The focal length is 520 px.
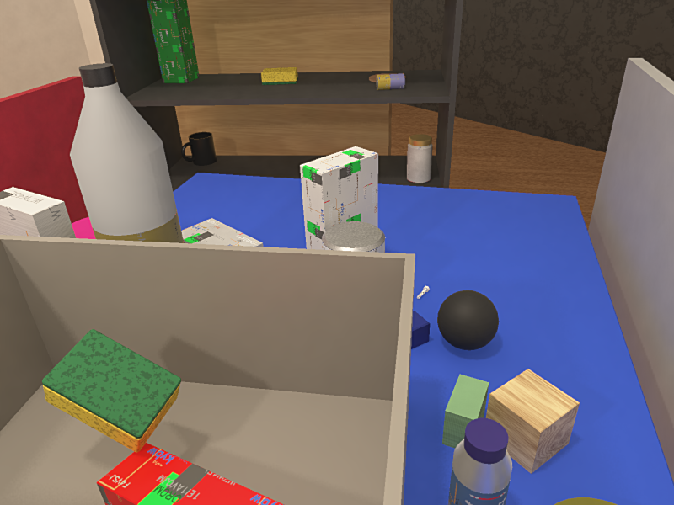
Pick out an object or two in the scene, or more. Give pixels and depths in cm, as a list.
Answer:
- ball (468, 320): 54.5 cm
- cube (532, 418): 42.9 cm
- block (463, 408): 45.4 cm
- bottle (481, 465): 36.6 cm

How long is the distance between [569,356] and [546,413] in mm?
158

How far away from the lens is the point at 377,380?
0.508 meters

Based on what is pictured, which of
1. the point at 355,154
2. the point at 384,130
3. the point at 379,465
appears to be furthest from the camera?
the point at 384,130

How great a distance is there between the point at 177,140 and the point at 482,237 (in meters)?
1.033

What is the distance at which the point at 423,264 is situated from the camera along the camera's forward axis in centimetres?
74.5

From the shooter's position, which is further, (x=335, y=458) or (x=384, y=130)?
(x=384, y=130)

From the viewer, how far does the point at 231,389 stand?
54.1cm

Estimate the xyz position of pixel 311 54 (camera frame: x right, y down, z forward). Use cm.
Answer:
(-7.2, -55.8, 145.3)

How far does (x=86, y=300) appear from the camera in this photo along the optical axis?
1.692ft

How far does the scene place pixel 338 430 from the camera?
19.24 inches

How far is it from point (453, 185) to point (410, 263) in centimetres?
215.8

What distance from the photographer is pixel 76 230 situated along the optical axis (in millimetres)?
653

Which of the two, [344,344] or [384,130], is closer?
[344,344]

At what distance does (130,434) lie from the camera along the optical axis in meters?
0.404

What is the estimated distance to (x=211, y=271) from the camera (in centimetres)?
47.3

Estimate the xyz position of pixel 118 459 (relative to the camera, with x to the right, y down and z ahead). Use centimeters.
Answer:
(-19.9, 18.8, 47.0)

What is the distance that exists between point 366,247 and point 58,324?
1.100 ft
